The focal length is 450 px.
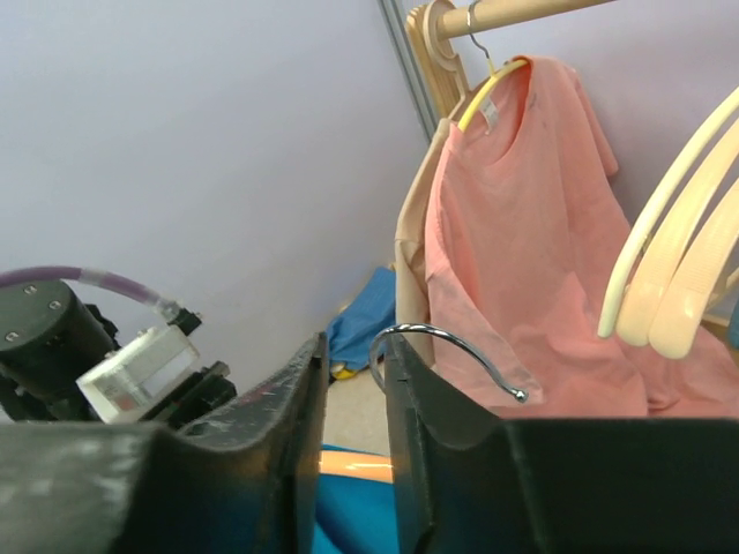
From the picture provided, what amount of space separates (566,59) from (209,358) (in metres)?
0.796

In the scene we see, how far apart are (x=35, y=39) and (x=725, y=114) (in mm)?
788

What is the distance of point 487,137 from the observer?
1.744 ft

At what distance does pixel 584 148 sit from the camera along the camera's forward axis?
643 mm

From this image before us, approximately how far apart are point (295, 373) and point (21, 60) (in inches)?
29.35

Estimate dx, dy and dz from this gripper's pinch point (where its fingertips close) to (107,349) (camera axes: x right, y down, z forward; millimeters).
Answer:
(-171, 25, 150)

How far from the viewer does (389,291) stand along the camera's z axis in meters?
0.968

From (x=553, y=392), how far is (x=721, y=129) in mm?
443

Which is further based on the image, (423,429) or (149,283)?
(149,283)

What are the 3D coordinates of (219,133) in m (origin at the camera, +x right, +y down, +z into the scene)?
(-0.256, -0.253, 0.772)

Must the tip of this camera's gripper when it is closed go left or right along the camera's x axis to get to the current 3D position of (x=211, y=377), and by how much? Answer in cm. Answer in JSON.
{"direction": "left", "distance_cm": 9.9}

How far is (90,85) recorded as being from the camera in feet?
2.146

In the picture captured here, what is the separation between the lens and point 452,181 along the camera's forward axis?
0.472 metres

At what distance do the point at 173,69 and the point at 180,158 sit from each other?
0.137 metres

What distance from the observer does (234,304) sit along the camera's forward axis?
857mm

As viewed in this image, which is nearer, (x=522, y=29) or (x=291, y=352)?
(x=522, y=29)

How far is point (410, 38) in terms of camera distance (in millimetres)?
532

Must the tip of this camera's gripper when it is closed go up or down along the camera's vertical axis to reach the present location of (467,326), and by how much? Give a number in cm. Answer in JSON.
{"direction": "down", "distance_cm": 2.8}

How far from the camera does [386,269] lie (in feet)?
3.339

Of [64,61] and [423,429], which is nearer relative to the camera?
[423,429]

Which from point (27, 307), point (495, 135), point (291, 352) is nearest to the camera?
point (27, 307)

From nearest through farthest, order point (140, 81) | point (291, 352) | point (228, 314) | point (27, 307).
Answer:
point (27, 307) < point (140, 81) < point (228, 314) < point (291, 352)

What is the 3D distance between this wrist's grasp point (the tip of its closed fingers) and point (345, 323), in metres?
0.808

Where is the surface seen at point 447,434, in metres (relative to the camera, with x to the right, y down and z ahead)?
(0.012, 0.024, 0.070)

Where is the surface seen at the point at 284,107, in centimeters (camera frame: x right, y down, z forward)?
(-15.6, -31.7, 82.8)

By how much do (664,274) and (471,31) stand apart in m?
0.342

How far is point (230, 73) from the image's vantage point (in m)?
0.761
